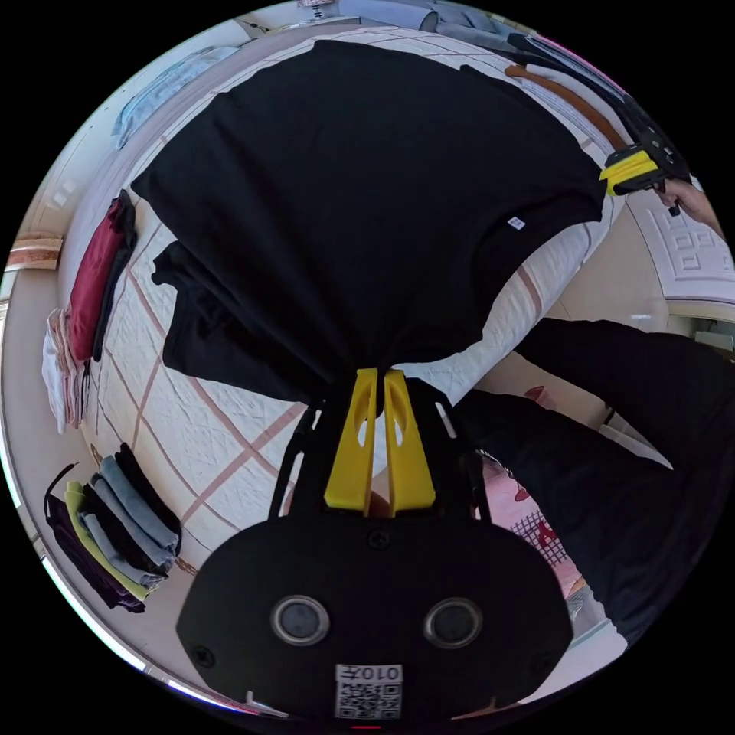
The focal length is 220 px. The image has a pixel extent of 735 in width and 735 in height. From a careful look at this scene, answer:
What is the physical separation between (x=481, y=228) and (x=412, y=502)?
26.8 cm

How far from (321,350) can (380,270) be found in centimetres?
10.5

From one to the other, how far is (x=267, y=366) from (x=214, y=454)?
0.638 feet

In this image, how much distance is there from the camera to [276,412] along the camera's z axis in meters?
0.253

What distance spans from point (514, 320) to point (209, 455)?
0.478 m

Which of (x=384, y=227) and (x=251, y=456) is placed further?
(x=251, y=456)

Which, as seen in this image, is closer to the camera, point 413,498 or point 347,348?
point 413,498

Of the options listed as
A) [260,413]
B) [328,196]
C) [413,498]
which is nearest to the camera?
[413,498]

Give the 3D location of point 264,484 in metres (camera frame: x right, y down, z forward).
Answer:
(-0.159, 0.167, 0.278)

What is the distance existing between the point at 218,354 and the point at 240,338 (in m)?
0.040

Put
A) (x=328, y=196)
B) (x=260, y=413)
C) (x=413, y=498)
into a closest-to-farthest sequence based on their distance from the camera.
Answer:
(x=413, y=498) → (x=328, y=196) → (x=260, y=413)

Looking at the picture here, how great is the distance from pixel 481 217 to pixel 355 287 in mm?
172

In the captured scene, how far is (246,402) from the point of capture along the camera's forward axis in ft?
0.824

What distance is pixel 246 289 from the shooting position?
20.3 cm

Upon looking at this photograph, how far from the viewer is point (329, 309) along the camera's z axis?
220 mm

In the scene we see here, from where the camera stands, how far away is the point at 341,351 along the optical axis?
0.750 ft

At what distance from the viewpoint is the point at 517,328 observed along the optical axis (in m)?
0.231

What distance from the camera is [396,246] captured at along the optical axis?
204 millimetres

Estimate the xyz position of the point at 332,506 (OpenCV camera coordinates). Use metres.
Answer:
(-0.012, 0.042, 0.061)

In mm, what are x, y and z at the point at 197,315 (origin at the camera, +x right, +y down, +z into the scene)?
(-224, -77, 221)

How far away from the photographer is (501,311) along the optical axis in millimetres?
222

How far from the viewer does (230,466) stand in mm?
272

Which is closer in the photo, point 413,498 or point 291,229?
point 413,498
